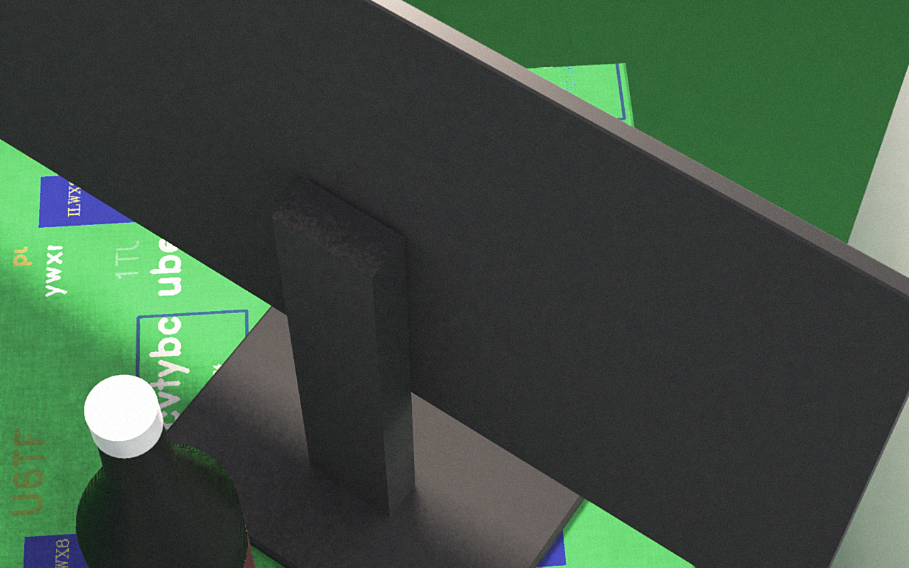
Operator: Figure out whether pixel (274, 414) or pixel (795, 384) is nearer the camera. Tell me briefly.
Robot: Pixel (795, 384), I think.
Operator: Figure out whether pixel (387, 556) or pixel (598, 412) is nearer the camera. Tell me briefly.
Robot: Pixel (598, 412), I think.
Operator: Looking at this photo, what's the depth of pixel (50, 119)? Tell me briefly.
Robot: Around 39.8 inches.
